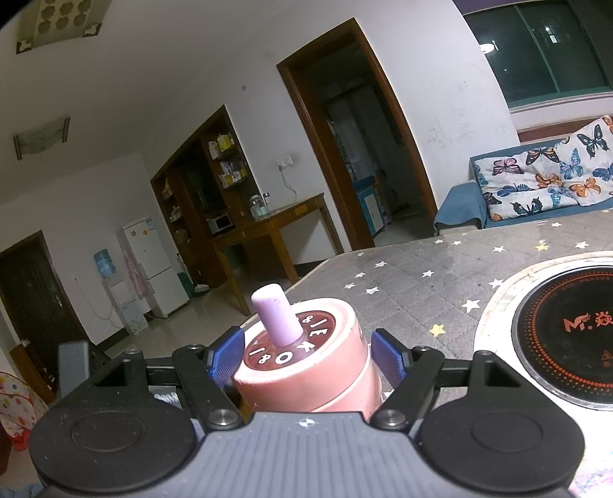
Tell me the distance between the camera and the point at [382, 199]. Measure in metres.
roughly 3.70 m

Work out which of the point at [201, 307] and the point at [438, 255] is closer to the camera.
the point at [438, 255]

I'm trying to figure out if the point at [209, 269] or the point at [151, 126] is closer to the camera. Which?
the point at [151, 126]

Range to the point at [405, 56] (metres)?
roughly 1.56 m

